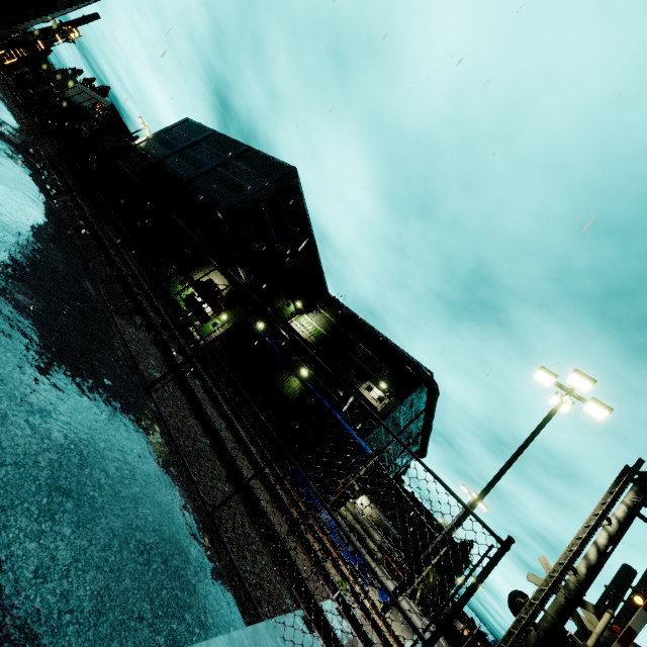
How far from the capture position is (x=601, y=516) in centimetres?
953

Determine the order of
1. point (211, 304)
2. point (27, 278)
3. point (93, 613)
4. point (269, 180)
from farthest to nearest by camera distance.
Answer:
point (269, 180) → point (211, 304) → point (27, 278) → point (93, 613)

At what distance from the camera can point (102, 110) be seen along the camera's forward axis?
50.7 m

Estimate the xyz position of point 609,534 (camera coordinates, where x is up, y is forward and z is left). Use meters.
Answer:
(-6.14, 9.42, -8.32)

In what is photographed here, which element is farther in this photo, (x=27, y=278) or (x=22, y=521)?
(x=27, y=278)

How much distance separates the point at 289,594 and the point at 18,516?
10.3 feet

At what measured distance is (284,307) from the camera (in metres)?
36.9

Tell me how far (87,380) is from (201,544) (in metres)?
2.02

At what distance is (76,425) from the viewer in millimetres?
2748

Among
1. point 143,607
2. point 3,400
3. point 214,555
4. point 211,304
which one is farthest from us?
point 211,304

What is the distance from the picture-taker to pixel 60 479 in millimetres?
2275

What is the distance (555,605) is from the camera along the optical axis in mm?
8797

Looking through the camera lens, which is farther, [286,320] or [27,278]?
[286,320]

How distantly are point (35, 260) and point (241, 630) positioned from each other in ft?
18.0

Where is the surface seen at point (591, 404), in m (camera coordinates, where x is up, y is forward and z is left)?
(-2.85, 11.31, -9.39)

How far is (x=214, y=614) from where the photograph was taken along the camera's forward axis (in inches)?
100.0

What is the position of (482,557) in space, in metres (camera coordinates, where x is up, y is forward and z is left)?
(-2.08, 2.88, -1.42)

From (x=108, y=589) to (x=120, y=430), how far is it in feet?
5.05

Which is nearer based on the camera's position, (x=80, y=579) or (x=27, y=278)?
(x=80, y=579)

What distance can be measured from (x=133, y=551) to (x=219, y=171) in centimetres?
3396

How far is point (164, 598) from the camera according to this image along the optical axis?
222 centimetres

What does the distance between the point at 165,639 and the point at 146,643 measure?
5.6 inches

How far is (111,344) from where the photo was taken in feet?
15.9
